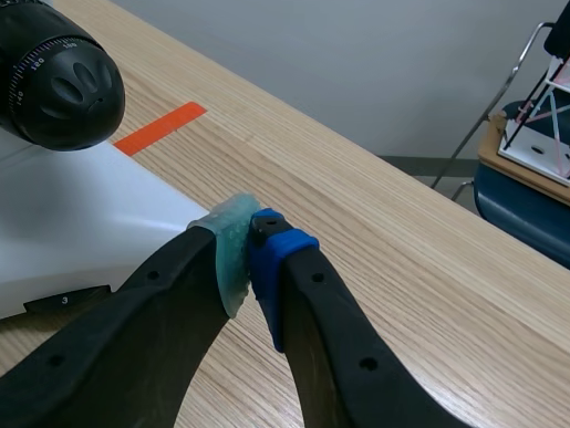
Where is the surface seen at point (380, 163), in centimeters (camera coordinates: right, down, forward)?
(8.5, -4.6, 38.8)

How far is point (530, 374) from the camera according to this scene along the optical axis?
0.902 feet

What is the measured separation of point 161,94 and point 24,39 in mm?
236

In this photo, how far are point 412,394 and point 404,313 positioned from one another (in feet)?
0.785

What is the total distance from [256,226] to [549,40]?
46.23 inches

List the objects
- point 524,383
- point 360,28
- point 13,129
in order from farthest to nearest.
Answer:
point 360,28
point 524,383
point 13,129

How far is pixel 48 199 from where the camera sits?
22.7 cm

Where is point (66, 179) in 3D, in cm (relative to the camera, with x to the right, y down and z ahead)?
(-11.9, -1.9, 23.6)

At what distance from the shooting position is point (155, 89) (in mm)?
403

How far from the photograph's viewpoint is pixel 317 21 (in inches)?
42.12

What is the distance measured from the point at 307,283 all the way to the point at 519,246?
1.055 feet

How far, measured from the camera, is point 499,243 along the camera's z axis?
0.346 meters

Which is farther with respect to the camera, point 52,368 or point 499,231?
point 499,231

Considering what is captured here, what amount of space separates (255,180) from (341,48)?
91.4 centimetres

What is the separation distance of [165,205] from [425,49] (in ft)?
3.609

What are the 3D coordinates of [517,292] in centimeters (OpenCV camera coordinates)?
(17.3, 5.9, 31.7)

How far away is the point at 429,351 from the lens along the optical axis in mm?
274

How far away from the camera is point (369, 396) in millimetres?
61

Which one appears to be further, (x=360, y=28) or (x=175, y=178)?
(x=360, y=28)

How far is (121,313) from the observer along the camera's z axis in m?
0.077

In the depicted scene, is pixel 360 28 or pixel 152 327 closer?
pixel 152 327

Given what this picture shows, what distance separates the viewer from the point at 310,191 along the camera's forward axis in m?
0.349

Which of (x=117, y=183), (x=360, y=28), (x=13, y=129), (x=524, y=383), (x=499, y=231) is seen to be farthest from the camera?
(x=360, y=28)
